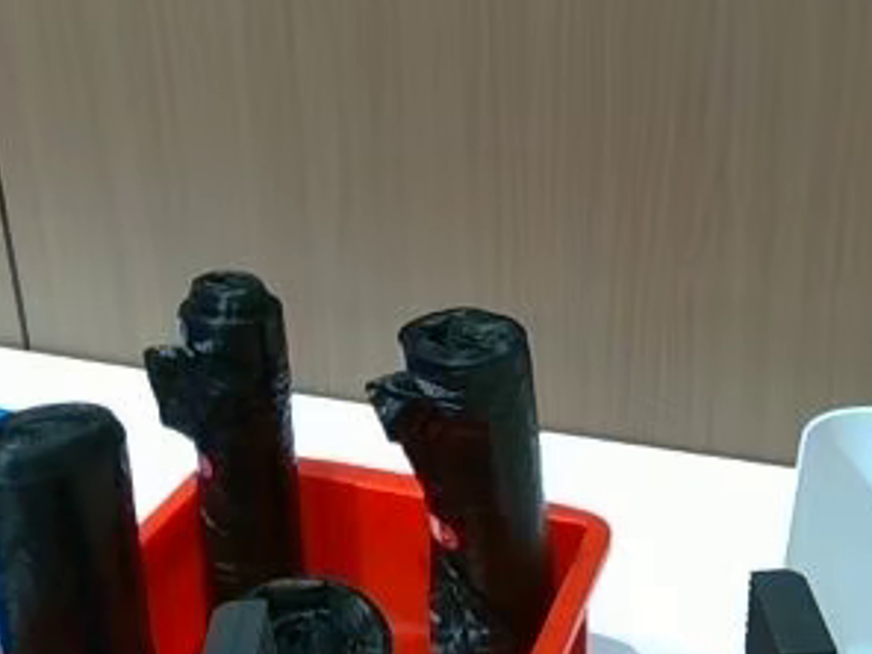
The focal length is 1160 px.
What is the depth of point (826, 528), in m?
0.446
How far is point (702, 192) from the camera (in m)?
0.589
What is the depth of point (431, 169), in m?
0.628
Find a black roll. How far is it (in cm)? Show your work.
Location: (48, 469)
Endpoints: (3, 653), (149, 633)
Apparent size = sqrt((149 - 3)**2 + (653 - 633)**2) = 147 px
Real size ~ 4.2 cm
Distance from the camera = focal length * real size / apparent size = 1160 * 4.2 / 147 = 33.1 cm
